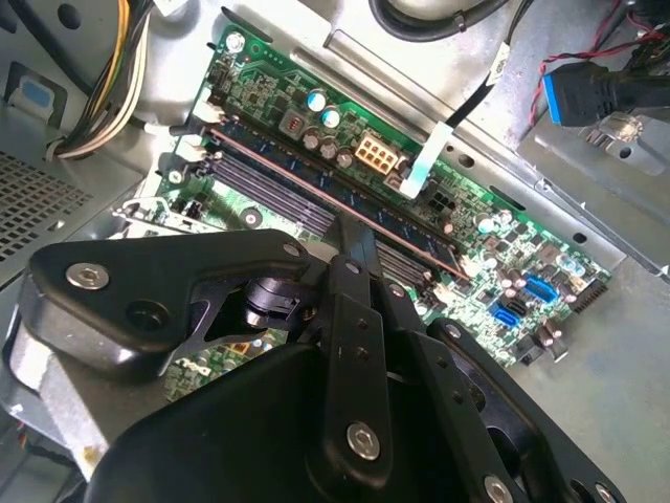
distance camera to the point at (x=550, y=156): 0.185 meters
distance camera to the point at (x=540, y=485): 0.081 meters
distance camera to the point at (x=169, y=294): 0.076 meters
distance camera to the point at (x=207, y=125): 0.182 meters
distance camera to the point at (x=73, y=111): 0.206 meters
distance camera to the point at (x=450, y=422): 0.073 meters
